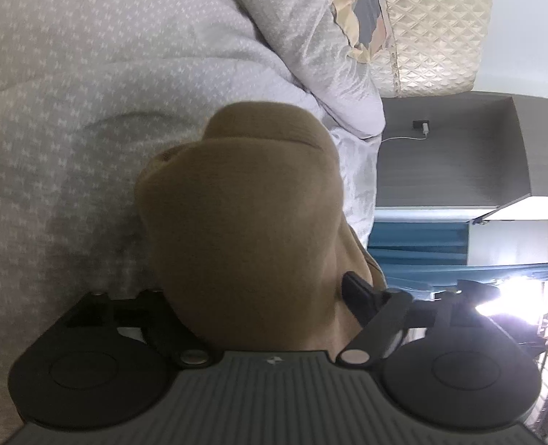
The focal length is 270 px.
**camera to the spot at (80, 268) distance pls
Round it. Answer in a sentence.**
The camera sees the spot at (80, 268) at a depth of 10 cm.

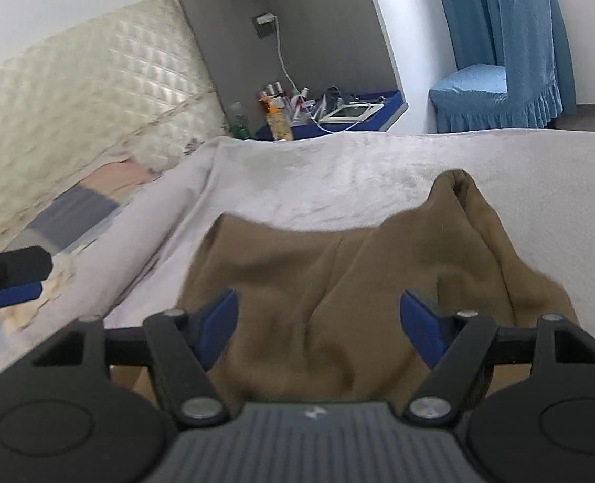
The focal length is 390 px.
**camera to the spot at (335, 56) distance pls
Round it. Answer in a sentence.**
The camera sees the spot at (335, 56) at a depth of 127 cm.

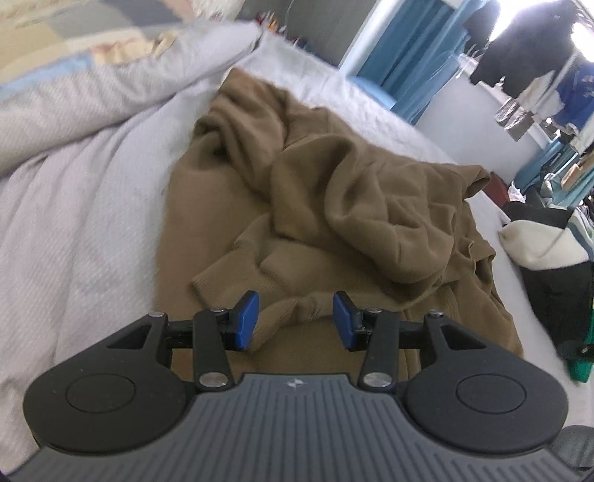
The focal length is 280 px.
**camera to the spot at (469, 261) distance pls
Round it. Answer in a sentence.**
The camera sees the spot at (469, 261) at a depth of 39 cm.

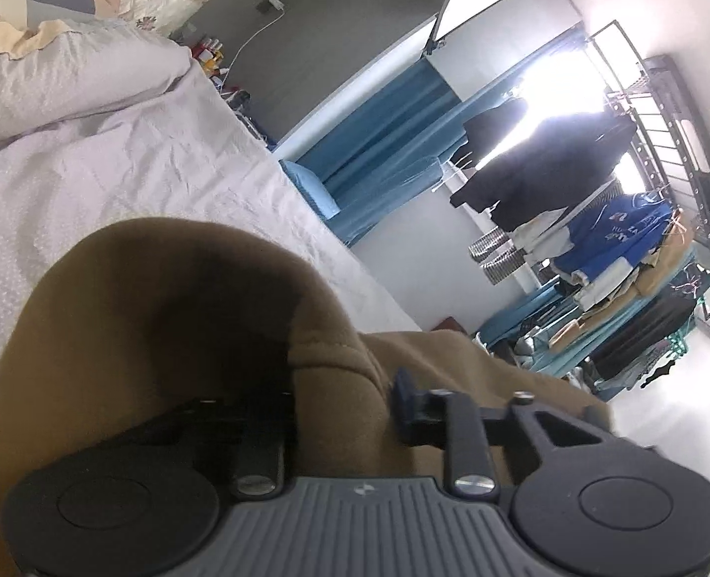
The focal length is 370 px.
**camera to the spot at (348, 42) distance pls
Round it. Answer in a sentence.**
The camera sees the spot at (348, 42) at a depth of 116 cm.

